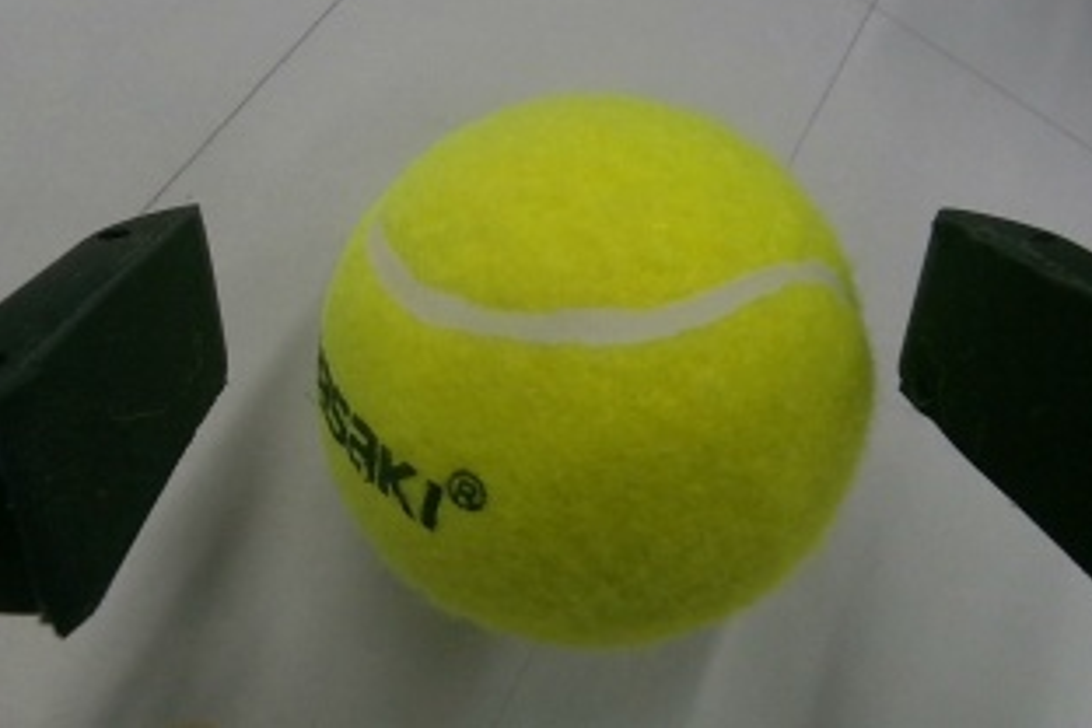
the tennis ball at [593, 351] width:
6 centimeters.
sensor-to-tennis ball at [593, 351] distance:
7 centimeters.
